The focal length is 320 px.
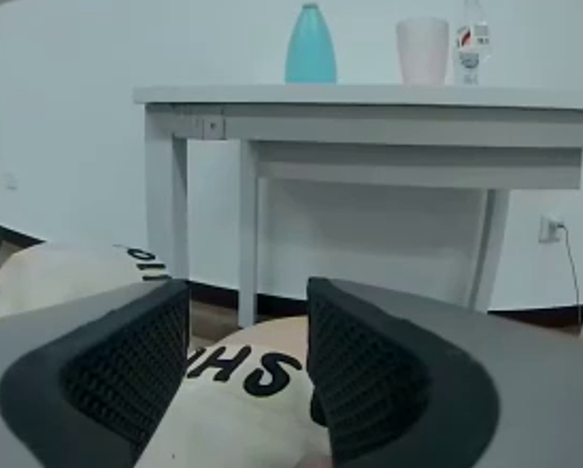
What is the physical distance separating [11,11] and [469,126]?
6.805 feet

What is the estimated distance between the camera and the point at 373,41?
88.3 centimetres

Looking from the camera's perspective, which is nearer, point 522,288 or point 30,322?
point 30,322

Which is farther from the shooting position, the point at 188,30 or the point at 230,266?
the point at 230,266

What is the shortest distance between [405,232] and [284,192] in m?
0.418

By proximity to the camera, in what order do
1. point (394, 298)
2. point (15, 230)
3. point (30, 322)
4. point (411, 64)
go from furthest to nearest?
point (15, 230) → point (411, 64) → point (394, 298) → point (30, 322)

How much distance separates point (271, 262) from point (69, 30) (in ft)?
4.409

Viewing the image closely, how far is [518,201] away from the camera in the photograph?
95.9 centimetres

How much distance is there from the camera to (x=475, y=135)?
1.281 ft

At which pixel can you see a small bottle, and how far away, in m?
[473,39], 0.518 m

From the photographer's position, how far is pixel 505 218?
2.870 feet

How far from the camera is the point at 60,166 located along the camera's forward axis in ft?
4.102

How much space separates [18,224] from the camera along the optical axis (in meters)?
1.435

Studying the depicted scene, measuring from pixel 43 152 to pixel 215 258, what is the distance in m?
1.004

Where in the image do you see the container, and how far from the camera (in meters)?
(311, 43), 0.413 meters

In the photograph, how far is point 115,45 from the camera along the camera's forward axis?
1.012 meters

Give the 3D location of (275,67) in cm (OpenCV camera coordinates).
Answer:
(-4.3, -54.7, 96.1)

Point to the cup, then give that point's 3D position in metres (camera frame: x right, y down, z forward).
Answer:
(420, 47), at (0.189, -0.243, 0.383)

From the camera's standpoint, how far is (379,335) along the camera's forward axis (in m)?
0.086

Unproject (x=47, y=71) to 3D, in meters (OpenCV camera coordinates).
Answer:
(-1.147, -0.691, 1.099)
